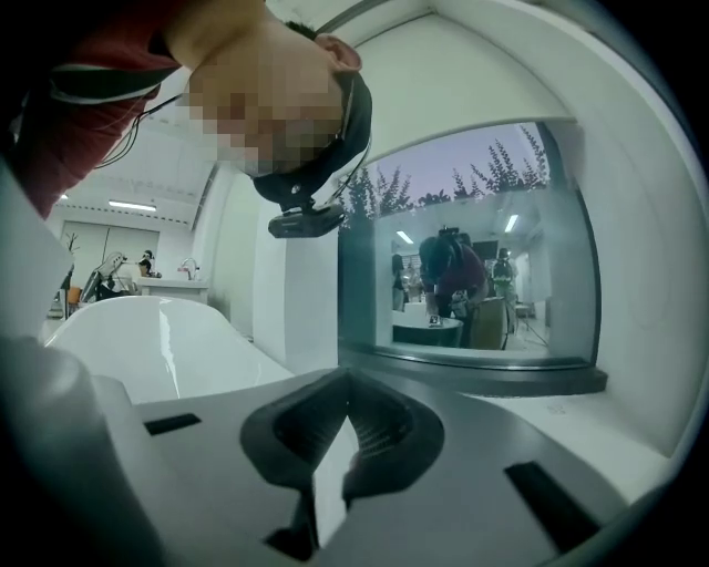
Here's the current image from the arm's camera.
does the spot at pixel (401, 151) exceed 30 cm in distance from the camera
yes
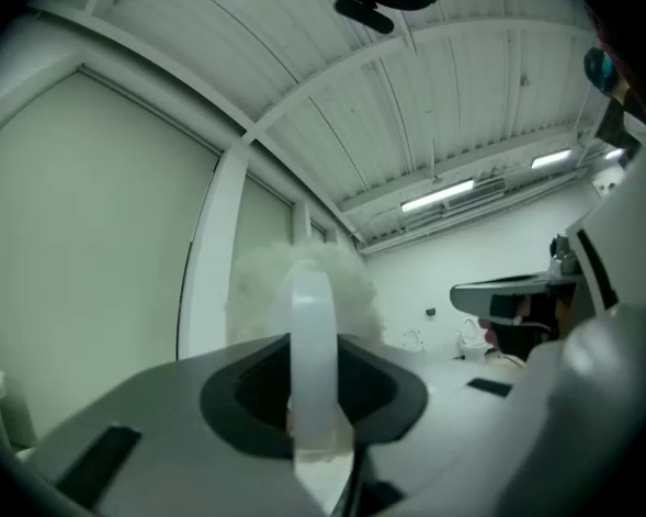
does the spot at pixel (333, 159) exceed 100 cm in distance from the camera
yes
